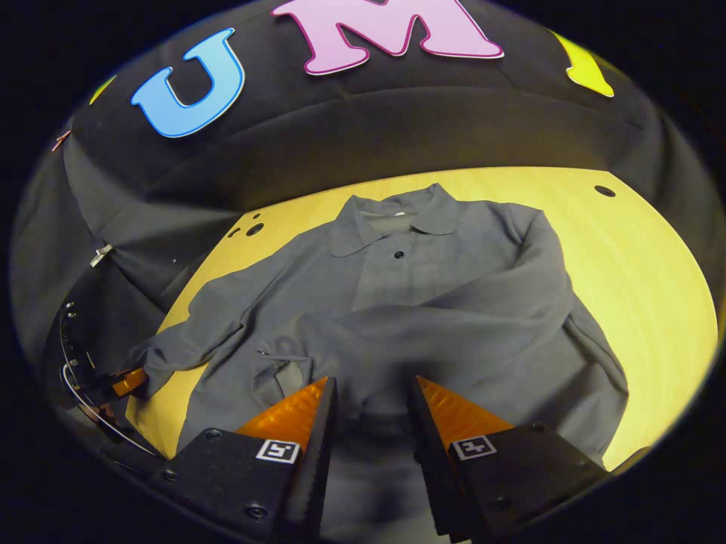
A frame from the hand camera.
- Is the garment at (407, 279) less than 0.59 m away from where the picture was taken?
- yep
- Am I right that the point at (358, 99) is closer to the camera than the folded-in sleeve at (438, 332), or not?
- nope
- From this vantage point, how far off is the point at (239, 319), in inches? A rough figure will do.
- 11 in
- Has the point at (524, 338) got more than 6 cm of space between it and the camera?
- yep
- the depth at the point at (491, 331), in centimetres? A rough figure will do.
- 15 cm
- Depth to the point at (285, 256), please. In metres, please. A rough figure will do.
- 0.39 m
